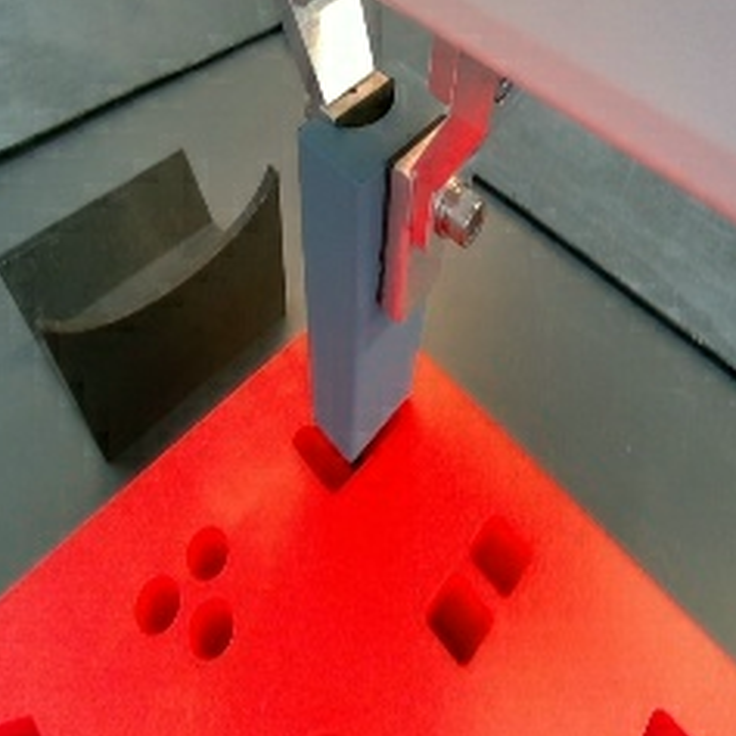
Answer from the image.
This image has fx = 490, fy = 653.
Tell which is farther away: the spot at pixel x=327, y=346 or the spot at pixel x=532, y=374.
The spot at pixel x=532, y=374.
Checking: how far is the spot at pixel x=262, y=17 from my camera right now? Answer in centimeters.
Around 46.0 cm.
Give the 3D distance separating the spot at pixel x=327, y=346 and the spot at pixel x=262, y=17. Answer in centimeters.
Around 39.9 cm.
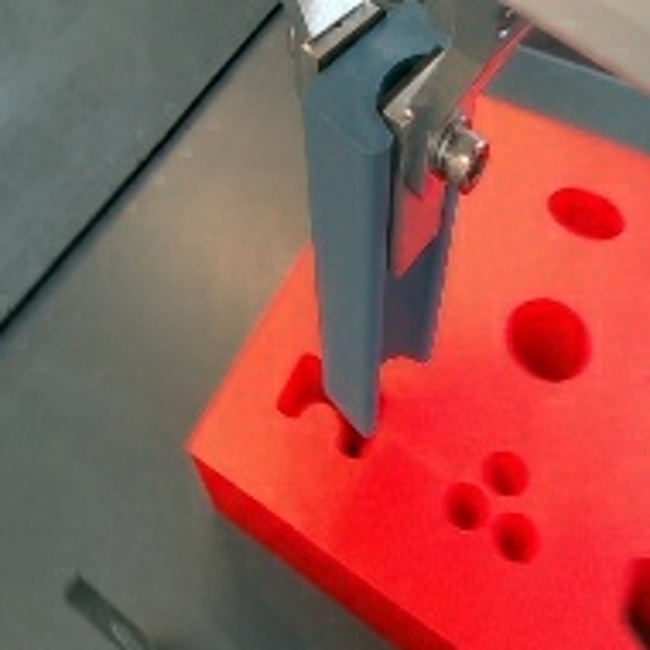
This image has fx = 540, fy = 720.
Tell which is farther away: the spot at pixel x=241, y=299 or the spot at pixel x=586, y=251.
The spot at pixel x=241, y=299.
Checking: how far is the spot at pixel x=569, y=213 from my camera right now? Answer in centimeters.
Around 28.8 cm.
Give the 3D distance separating the spot at pixel x=569, y=213 and the spot at pixel x=497, y=114. Answer in centimeters.
Around 6.3 cm.
